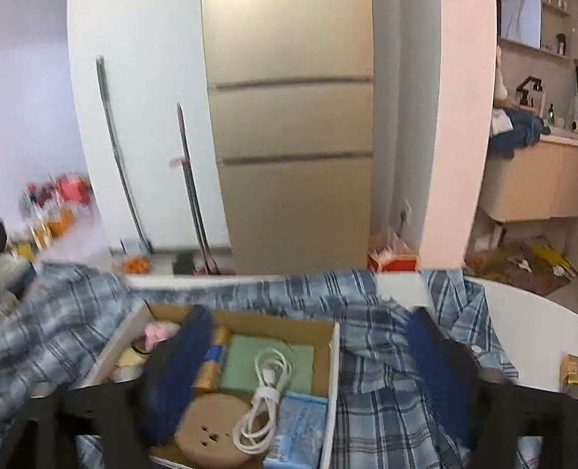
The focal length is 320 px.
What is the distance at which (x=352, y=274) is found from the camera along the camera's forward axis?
1.513 ft

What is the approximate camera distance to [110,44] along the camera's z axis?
4.012 feet

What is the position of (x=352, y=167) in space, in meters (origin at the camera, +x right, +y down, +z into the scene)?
(0.208, -0.221, 1.028)

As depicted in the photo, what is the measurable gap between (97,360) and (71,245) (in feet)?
7.24

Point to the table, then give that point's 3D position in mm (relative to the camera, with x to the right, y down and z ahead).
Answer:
(553, 326), at (366, 133, 320)

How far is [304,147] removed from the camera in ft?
3.28

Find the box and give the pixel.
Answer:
(328, 378)

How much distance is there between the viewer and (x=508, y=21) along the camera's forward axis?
1192 millimetres

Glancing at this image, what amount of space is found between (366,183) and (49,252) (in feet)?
7.55

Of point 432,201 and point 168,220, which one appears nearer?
point 432,201

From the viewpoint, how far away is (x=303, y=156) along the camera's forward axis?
1.02 m

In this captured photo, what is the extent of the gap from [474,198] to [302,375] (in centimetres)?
117.1

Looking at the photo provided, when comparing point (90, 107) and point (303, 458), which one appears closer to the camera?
point (303, 458)

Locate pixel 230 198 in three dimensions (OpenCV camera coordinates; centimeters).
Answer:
(-20.5, -12.5, 110.2)

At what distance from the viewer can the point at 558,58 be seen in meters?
1.11

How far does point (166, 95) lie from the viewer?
1.38m

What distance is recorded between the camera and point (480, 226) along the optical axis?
1639mm

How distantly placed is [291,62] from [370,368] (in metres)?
0.86

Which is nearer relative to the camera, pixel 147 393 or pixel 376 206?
pixel 147 393
